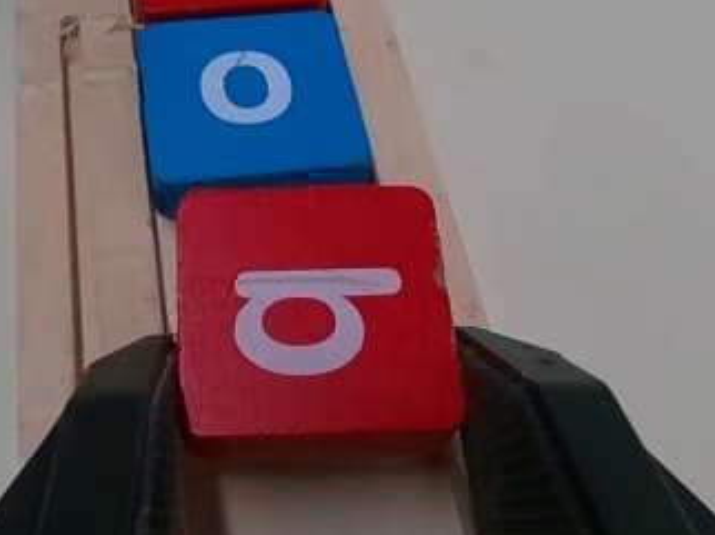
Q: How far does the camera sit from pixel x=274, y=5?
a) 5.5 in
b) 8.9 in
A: a
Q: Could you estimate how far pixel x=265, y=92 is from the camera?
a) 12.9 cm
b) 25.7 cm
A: a
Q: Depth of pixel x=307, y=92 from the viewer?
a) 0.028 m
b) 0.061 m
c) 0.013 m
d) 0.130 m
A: d
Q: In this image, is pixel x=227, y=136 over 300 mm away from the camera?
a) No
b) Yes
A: a
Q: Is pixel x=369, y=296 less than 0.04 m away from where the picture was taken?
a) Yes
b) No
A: b
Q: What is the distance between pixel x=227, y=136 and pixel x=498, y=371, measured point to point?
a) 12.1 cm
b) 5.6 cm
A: b
